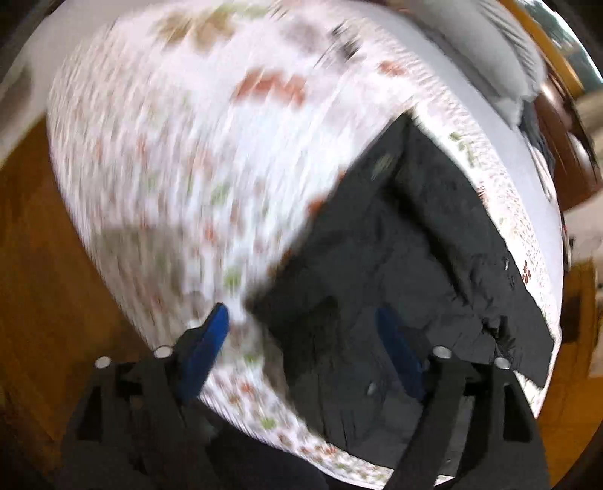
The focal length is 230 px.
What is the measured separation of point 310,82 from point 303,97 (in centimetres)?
3.7

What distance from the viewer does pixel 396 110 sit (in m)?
0.293

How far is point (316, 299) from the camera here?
0.564ft

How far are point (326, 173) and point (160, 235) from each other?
144mm

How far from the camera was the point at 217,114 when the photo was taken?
166 mm

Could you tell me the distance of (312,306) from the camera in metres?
0.171

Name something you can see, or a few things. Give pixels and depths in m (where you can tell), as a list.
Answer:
- white floral bedspread (170, 150): 0.147 m
- dark grey pants (396, 245)

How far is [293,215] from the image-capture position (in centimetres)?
17.6

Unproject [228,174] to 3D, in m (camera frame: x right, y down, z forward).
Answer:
(-0.057, -0.054, 0.162)

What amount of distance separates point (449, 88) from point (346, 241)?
0.649 m

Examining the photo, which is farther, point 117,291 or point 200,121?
point 200,121

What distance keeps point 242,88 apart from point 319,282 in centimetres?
19.3

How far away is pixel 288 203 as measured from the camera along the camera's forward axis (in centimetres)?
17.7

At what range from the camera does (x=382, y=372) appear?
178 mm

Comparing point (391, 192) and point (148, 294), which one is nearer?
point (148, 294)

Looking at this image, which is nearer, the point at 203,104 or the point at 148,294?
the point at 148,294

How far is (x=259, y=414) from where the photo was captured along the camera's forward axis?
15.2 centimetres

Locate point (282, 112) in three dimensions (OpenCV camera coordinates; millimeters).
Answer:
(-20, -126, 191)
